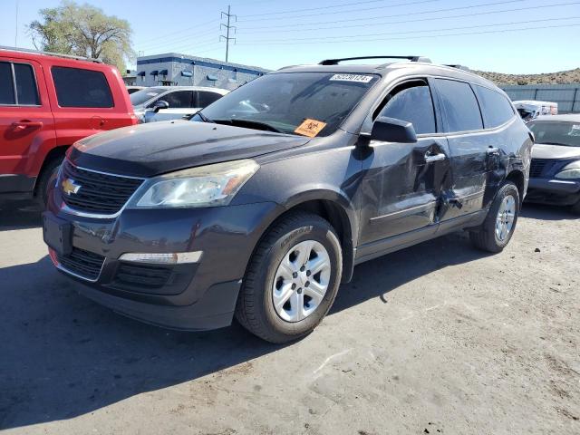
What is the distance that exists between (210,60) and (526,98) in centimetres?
2404

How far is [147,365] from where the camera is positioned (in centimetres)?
284

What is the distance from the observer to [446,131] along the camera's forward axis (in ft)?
14.0

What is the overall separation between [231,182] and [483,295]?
267 centimetres

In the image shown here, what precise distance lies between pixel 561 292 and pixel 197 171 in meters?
3.59

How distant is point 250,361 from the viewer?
9.73ft

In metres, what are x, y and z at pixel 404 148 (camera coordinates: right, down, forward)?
(0.86, -0.52, 3.73)

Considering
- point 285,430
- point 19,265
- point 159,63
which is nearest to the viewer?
point 285,430

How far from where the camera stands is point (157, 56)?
3155 centimetres

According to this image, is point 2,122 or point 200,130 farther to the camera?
point 2,122

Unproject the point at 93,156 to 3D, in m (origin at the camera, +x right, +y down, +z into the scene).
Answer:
(-1.20, -0.37, 3.03)

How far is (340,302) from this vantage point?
3.90m

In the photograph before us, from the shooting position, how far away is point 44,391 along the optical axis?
2545mm

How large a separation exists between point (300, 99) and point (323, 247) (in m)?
1.29

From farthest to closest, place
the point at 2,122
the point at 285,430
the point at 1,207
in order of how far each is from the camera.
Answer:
the point at 1,207 → the point at 2,122 → the point at 285,430

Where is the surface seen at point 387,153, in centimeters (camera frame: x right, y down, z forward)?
(70, -46, 357)

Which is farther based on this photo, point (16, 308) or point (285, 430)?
point (16, 308)

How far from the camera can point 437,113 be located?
13.8 feet

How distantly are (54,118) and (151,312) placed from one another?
369cm

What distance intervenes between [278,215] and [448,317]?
5.72ft

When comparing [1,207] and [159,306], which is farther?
[1,207]

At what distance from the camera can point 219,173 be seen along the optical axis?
275cm

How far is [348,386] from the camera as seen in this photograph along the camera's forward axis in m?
2.78
